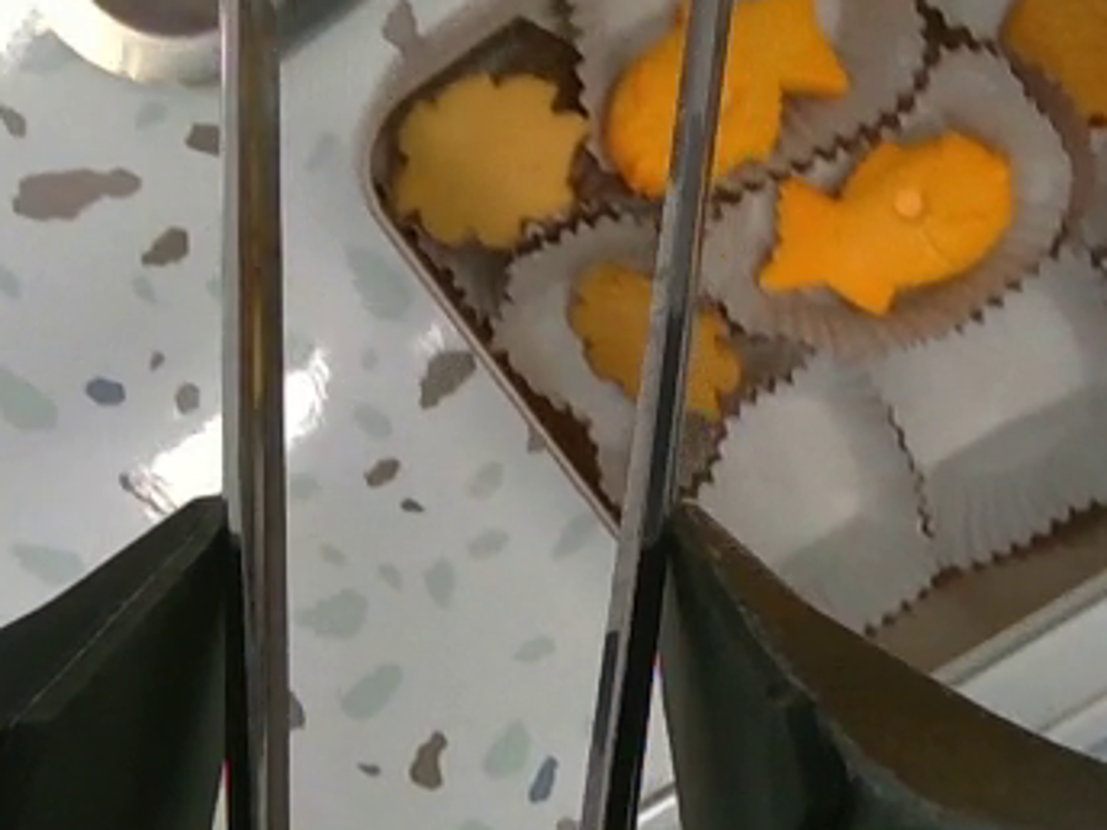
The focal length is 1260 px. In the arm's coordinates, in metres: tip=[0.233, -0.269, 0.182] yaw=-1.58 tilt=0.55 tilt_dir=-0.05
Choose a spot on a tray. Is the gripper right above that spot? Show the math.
Tray: pixel (986, 609)
Where the gripper would land: (456, 245)
Error right in the picture: about 0.128 m
Error up in the picture: about -0.087 m
Picture right, in the arm's axes = (cos(yaw), sin(yaw)) = (cos(-1.58), sin(-1.58)) = (-0.009, -1.000)
Picture up, in the arm's axes = (-sin(yaw), cos(yaw)) = (1.000, -0.009)
Move = error right * picture right + error up * picture up = 0.128 * (-0.009, -1.000) + (-0.087) * (1.000, -0.009) = (-0.088, -0.127) m
Target = tip + move = (0.233, -0.269) + (-0.088, -0.127) = (0.145, -0.396) m
Distance to move = sqrt((-0.088)^2 + (-0.127)^2) = 0.155 m
Lined up (within 0.02 m)? 0.155 >= 0.02, so no
